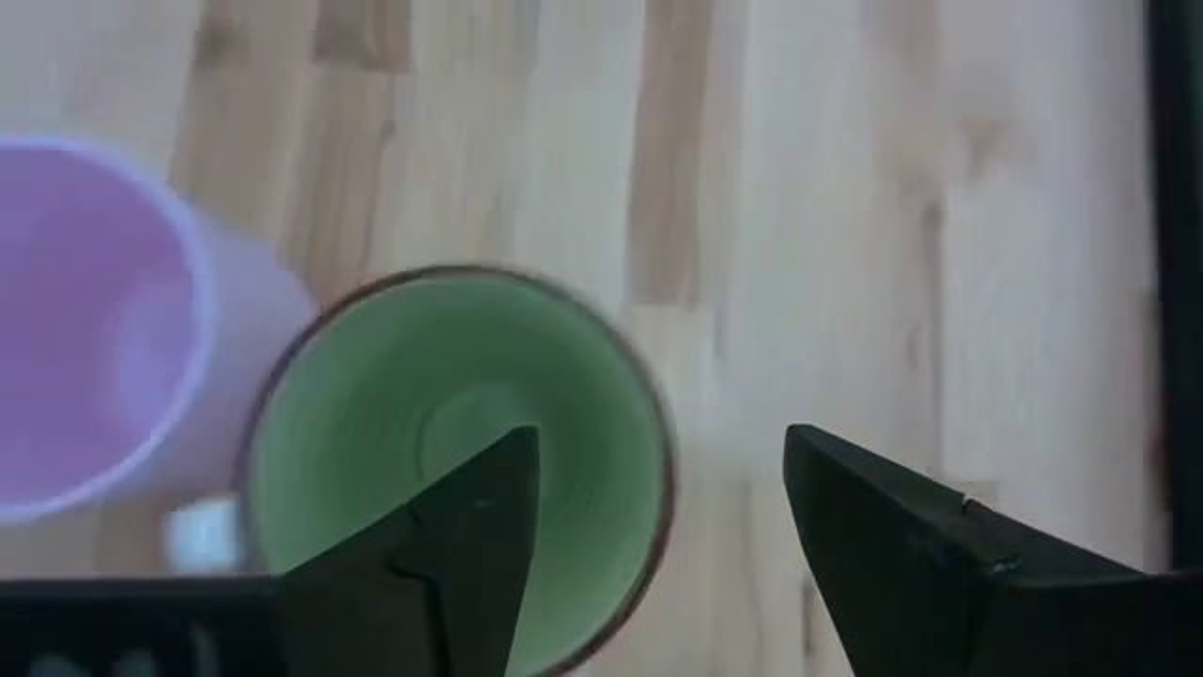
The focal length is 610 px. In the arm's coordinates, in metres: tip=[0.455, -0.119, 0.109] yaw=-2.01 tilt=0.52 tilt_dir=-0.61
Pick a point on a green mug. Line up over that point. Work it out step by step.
Green mug: at (457, 354)
Where the gripper would land: (640, 443)
Error right in the picture ≈ -0.043 m
Error up in the picture ≈ 0.022 m
Picture right, in the arm's axes = (cos(yaw), sin(yaw)) = (cos(-2.01), sin(-2.01)) = (-0.425, -0.905)
Picture up, in the arm's axes = (-sin(yaw), cos(yaw)) = (0.905, -0.425)
Move = error right * picture right + error up * picture up = -0.043 * (-0.425, -0.905) + 0.022 * (0.905, -0.425) = (0.038, 0.030) m
New position = tip + move = (0.455, -0.119) + (0.038, 0.030) = (0.493, -0.089) m
Distance to move = sqrt(0.038^2 + 0.030^2) = 0.048 m
Lined up already (within 0.02 m)? 0.048 >= 0.02, so no
